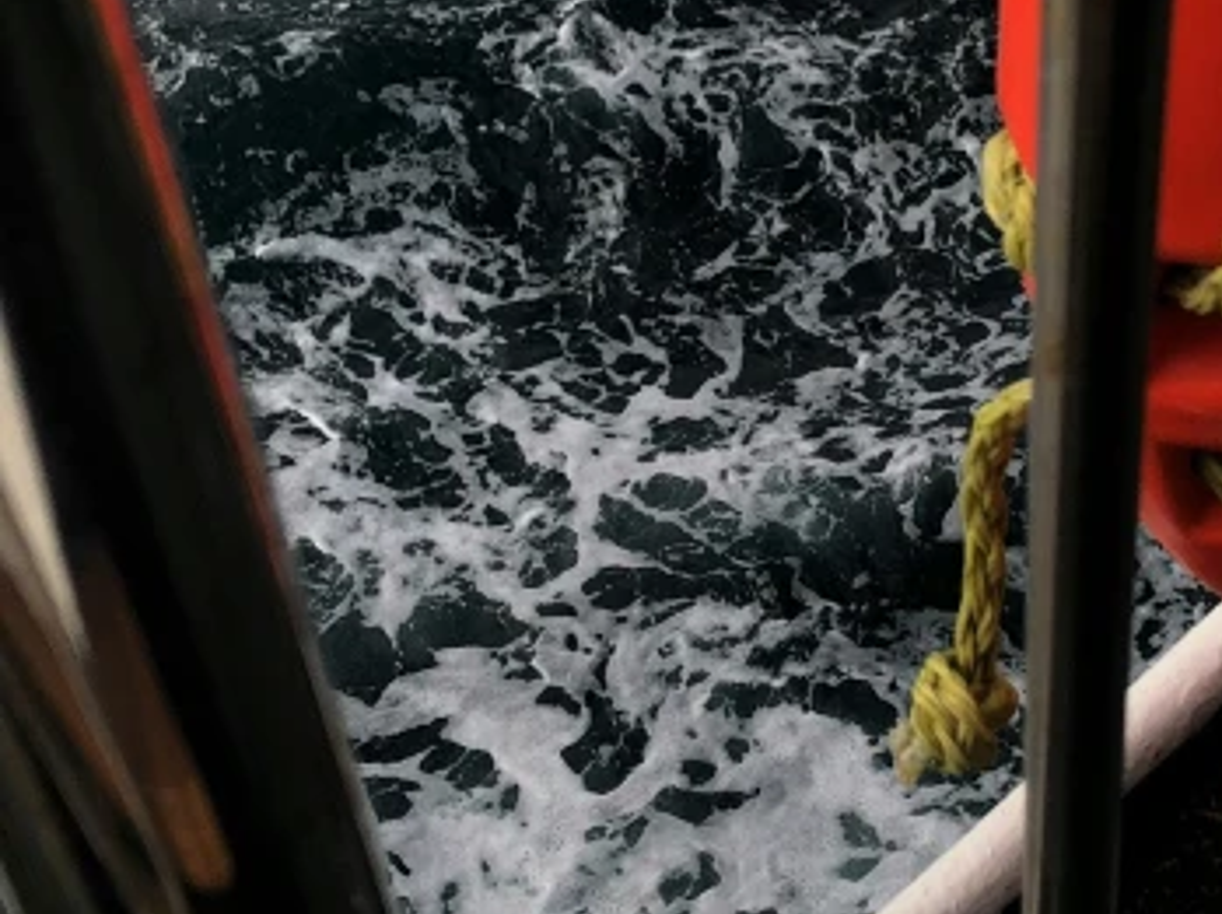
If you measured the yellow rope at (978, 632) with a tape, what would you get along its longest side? It comes to about 130 mm.
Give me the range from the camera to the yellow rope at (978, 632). Somewhere near 916 mm.
